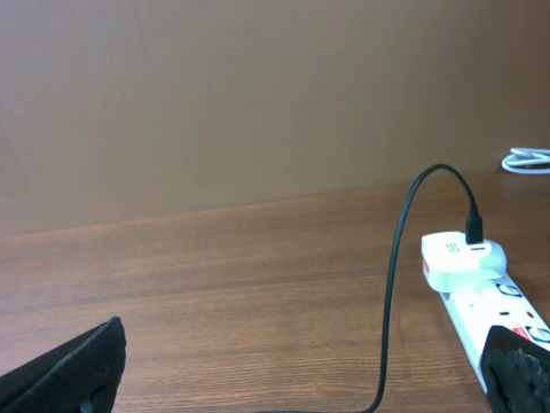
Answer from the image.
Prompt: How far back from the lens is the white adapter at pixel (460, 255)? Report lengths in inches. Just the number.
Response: 12.6

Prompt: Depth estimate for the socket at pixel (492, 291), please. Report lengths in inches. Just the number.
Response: 12.2

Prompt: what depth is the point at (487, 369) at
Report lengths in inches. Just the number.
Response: 3.5

